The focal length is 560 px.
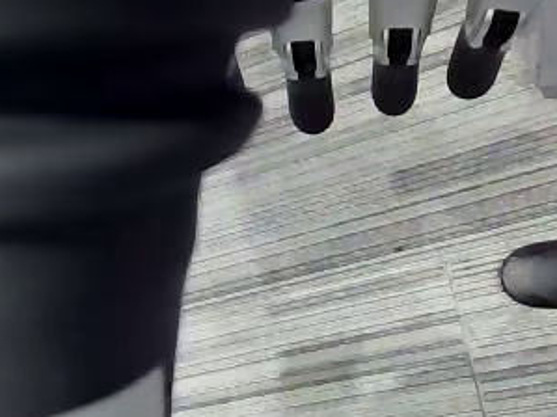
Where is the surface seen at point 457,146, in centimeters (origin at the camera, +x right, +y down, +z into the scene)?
(19.9, -7.0, 61.3)

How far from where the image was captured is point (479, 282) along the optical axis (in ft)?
1.940

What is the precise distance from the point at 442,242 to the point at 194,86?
587mm

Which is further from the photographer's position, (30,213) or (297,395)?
(297,395)

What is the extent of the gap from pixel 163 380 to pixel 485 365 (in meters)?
0.579

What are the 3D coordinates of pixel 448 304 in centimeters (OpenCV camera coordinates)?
(18.7, 10.5, 60.4)

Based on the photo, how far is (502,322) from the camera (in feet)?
1.897

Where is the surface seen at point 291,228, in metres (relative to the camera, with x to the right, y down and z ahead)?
(0.017, 0.024, 0.693)

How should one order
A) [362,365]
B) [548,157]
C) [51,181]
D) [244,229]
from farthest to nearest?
[244,229]
[362,365]
[548,157]
[51,181]

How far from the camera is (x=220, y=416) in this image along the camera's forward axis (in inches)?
28.06

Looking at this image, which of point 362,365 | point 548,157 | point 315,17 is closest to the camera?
point 315,17

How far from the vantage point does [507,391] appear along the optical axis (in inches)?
22.49

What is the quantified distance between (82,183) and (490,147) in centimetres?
60.0

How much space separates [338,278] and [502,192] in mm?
209

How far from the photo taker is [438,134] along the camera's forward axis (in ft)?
2.046

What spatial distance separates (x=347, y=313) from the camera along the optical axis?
2.142 ft

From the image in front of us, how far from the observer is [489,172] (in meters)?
0.596

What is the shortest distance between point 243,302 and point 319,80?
566 millimetres

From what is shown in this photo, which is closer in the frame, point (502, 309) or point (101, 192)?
point (101, 192)

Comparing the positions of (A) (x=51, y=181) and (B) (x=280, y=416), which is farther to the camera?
(B) (x=280, y=416)

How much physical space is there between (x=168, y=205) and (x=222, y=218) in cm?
67.7

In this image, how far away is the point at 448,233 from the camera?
61.0 centimetres

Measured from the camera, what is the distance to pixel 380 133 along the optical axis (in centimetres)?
65.3
